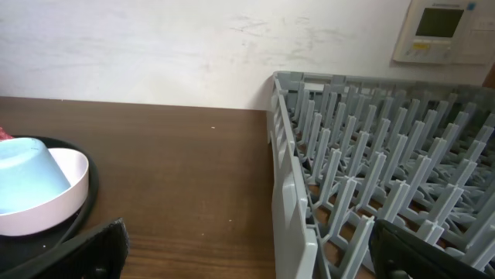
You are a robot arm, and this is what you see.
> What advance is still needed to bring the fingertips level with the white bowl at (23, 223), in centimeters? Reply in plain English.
The remaining forward travel before the fingers are even with the white bowl at (23, 223) is 12.6 cm.
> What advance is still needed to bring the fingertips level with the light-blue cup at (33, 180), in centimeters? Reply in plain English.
The remaining forward travel before the fingers are even with the light-blue cup at (33, 180) is 14.9 cm.
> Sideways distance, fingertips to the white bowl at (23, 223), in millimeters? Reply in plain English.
To line the gripper up with the white bowl at (23, 223), it needs to move 232 mm left.
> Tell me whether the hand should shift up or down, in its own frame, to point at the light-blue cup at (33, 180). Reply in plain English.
To aim directly at the light-blue cup at (33, 180), the end effector must shift, in its own frame, down.
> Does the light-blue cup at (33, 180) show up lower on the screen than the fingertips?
No.
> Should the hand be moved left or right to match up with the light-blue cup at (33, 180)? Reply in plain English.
In this image, the light-blue cup at (33, 180) sits on the gripper's left.
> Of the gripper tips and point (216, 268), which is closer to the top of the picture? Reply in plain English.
The gripper tips are nearer the top of the picture than point (216, 268).
